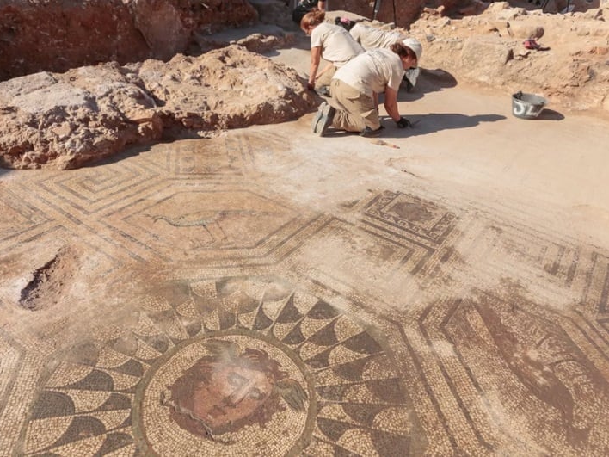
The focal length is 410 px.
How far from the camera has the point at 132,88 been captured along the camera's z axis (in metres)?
3.94

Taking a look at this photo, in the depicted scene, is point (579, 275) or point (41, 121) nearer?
point (579, 275)

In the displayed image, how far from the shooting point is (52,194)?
9.35 feet

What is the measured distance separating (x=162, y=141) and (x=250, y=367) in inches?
105

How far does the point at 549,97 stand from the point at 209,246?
496 centimetres

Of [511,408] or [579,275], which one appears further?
[579,275]

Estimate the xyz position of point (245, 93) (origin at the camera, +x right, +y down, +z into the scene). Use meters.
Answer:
(-0.65, -1.50, 4.59)

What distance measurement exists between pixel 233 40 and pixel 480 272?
534cm

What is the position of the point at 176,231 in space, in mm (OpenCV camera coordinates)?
(-792, 21, 2556)

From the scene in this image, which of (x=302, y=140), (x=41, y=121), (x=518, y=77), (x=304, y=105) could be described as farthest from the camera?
(x=518, y=77)

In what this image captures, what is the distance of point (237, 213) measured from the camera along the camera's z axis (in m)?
2.77

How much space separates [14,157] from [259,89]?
245 centimetres

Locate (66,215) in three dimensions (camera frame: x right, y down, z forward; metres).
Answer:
(-1.52, -0.08, 2.63)

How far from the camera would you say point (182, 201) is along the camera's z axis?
2.86 m

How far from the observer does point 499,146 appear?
4.04m

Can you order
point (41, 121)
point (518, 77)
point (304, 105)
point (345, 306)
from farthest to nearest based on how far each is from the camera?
point (518, 77) → point (304, 105) → point (41, 121) → point (345, 306)

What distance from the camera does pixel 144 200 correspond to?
2.84 m

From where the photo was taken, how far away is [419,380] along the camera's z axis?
69.5 inches

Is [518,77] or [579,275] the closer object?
[579,275]

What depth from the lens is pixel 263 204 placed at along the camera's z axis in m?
2.89

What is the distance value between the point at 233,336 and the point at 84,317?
719 mm

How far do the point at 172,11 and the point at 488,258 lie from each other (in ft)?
17.9

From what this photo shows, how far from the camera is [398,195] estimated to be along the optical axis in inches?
122
